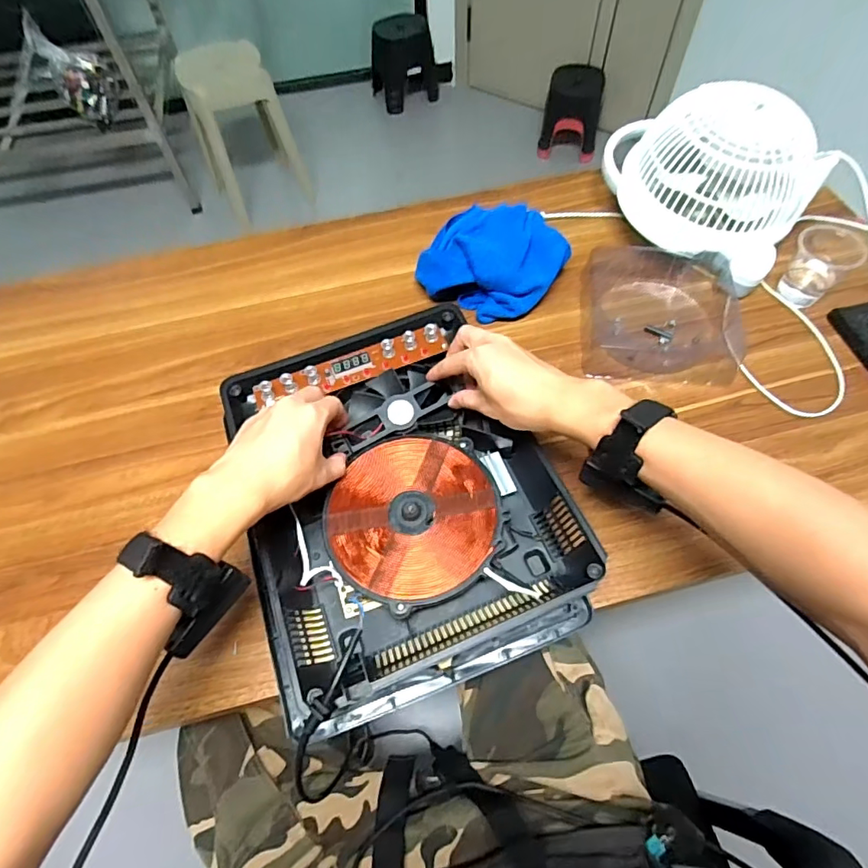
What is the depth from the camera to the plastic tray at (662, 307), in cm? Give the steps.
Edge pixels: (581, 315), (741, 315)
Physical size across the line of sight ≈ 19.3 cm
Size in pixels = 741 - 581 = 160 px
Focal length ≈ 520 px
Depth = focal length * physical size / size in pixels = 520 * 19.3 / 160 = 62.7 cm
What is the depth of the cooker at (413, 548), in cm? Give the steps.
Edge pixels: (346, 337), (464, 681)
Physical size across the line of sight ≈ 35.3 cm
Size in pixels = sqrt((464 - 346)^2 + (681 - 337)^2) = 364 px
Depth = focal length * physical size / size in pixels = 520 * 35.3 / 364 = 50.4 cm
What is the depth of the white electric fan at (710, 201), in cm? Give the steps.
Edge pixels: (607, 141), (773, 261)
Physical size across the line of sight ≈ 26.1 cm
Size in pixels = sqrt((773 - 607)^2 + (261 - 141)^2) = 205 px
Depth = focal length * physical size / size in pixels = 520 * 26.1 / 205 = 66.2 cm
